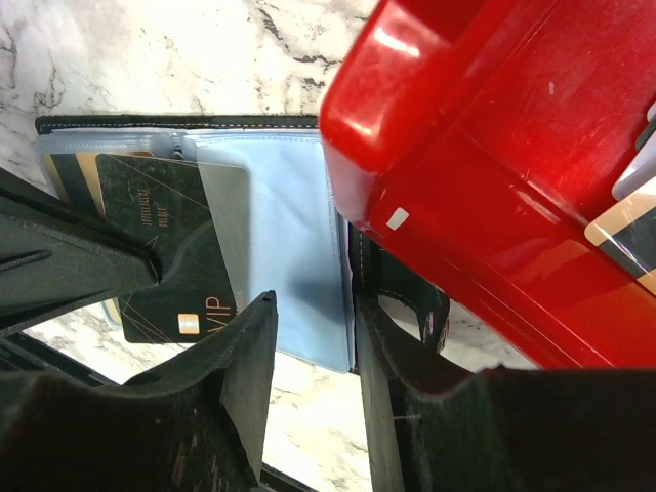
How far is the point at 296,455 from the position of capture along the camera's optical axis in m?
0.230

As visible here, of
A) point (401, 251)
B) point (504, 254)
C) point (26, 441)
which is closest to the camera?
point (26, 441)

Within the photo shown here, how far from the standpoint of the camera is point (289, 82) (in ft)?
0.410

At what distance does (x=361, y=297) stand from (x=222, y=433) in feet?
0.232

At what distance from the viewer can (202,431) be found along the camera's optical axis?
0.211ft

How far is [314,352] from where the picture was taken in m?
0.166

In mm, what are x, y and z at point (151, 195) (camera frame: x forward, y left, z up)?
(150, 67, 20)

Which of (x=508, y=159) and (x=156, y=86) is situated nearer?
(x=508, y=159)

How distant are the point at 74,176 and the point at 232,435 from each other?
131mm

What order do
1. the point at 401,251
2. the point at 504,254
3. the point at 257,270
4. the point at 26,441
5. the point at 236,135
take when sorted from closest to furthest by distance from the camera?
the point at 26,441 < the point at 401,251 < the point at 504,254 < the point at 236,135 < the point at 257,270

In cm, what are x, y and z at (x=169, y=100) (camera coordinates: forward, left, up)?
(14.9, 6.0, 5.5)

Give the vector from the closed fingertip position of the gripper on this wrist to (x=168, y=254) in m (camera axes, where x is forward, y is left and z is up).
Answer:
(0.011, 0.059, 0.017)

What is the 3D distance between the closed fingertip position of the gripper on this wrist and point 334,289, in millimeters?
10

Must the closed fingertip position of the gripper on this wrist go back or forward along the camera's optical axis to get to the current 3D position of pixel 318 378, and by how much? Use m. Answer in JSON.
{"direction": "forward", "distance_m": 0.039}

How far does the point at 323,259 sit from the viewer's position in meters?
0.141

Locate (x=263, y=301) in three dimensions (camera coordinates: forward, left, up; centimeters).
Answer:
(13.2, 2.2, -1.7)

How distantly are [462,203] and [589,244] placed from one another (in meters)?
0.034

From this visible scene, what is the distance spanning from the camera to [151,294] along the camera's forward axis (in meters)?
0.170

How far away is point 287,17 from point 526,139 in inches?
2.96

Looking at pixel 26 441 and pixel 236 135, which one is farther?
pixel 236 135

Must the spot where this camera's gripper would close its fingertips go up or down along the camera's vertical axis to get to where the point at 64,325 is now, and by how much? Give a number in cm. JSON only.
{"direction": "down", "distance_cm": 3.5}

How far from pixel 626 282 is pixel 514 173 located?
0.129 feet

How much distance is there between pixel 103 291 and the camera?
0.154m

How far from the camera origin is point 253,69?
0.128 metres

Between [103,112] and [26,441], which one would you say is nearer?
[26,441]

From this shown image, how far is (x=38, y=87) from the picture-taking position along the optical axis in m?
0.177

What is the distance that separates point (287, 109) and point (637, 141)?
0.312ft
